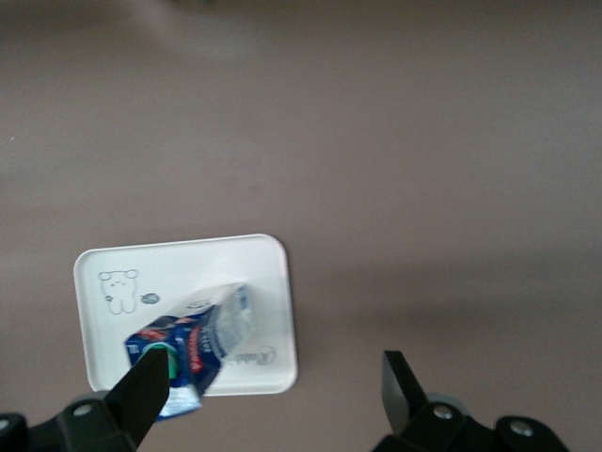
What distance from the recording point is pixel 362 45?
0.474m

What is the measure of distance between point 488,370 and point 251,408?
0.329 meters

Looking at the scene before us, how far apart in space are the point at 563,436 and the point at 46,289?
2.466ft

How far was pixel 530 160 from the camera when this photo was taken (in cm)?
46.0

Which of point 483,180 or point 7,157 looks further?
point 7,157

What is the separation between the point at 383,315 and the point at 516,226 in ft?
0.682

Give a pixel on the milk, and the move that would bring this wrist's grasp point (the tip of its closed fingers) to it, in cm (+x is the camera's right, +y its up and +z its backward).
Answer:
[189, 349], offset (-9.1, -4.9, -15.9)

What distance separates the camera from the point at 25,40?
523 millimetres

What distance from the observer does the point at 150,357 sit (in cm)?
13.6

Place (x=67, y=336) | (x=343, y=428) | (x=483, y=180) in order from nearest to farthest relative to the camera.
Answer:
1. (x=483, y=180)
2. (x=343, y=428)
3. (x=67, y=336)

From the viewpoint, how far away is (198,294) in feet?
1.582

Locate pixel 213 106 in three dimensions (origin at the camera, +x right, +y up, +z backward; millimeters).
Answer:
(-123, 166, -499)

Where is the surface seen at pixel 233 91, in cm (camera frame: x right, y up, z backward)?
(-9.5, 18.5, -49.5)

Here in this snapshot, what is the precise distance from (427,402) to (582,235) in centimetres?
47.1

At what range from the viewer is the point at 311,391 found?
1.659 feet

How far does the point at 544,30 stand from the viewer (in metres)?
0.450

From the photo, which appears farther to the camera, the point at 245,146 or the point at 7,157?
the point at 7,157

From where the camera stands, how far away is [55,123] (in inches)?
20.66
